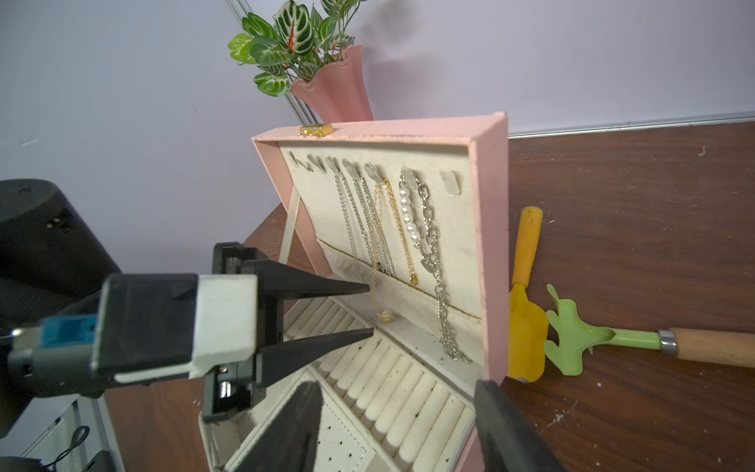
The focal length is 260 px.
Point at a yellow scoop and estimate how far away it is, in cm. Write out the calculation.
Location: (528, 321)
Edge pixels: (527, 381), (531, 206)
Size in pixels = √((531 − 527)² + (381 − 206)²) = 175 px
Physical size ≈ 19.4 cm
Distance = focal length × physical size / size in pixels = 260 × 19.4 / 175 = 28.8 cm
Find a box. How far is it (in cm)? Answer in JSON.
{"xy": [396, 421], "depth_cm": 20.5}
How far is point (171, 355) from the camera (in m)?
0.11
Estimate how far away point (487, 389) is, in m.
0.09
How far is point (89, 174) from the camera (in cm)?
48.6
